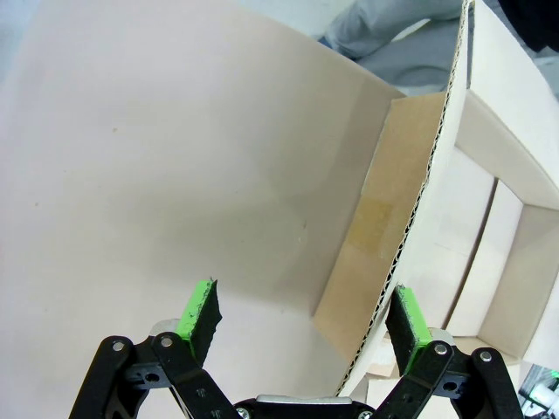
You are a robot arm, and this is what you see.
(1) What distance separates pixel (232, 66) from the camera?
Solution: 0.256 m.
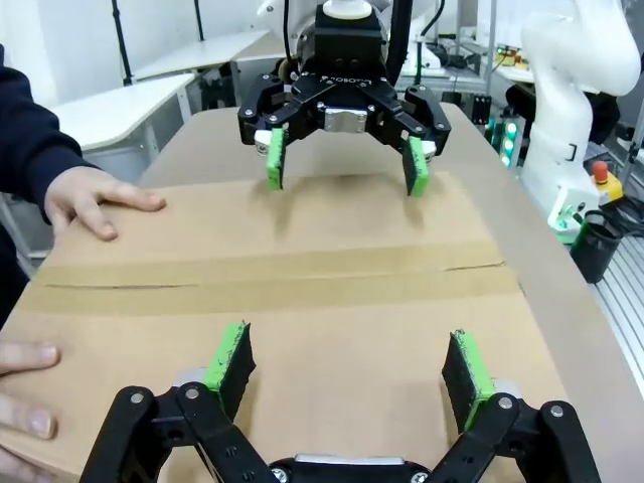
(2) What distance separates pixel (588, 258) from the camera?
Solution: 0.485 m.
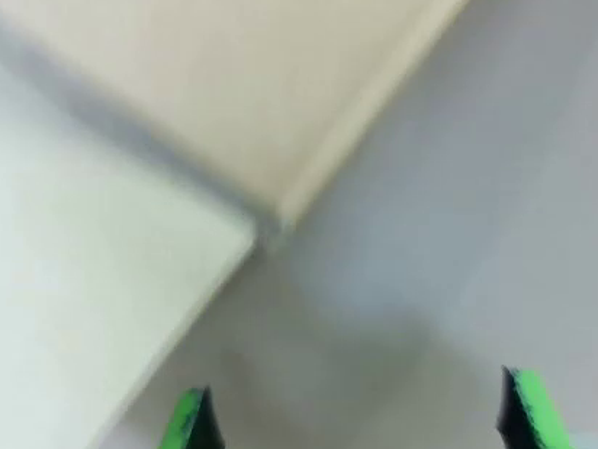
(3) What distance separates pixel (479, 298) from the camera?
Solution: 0.230 m.
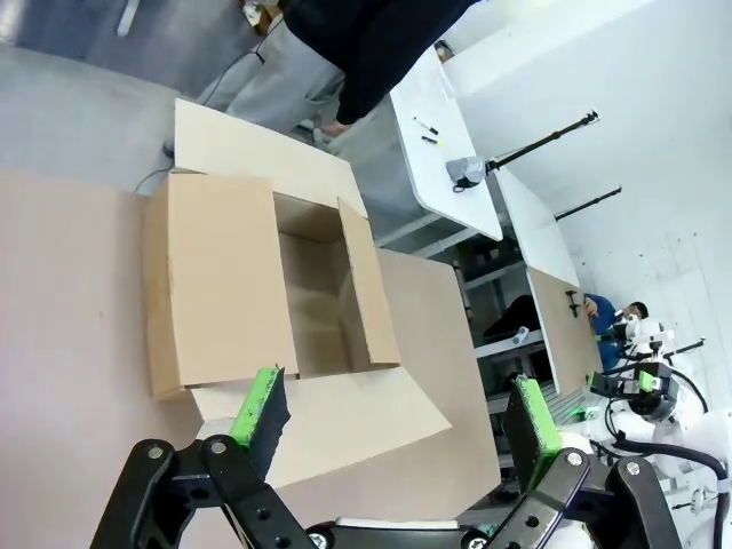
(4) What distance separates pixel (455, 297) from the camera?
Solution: 1.060 m.
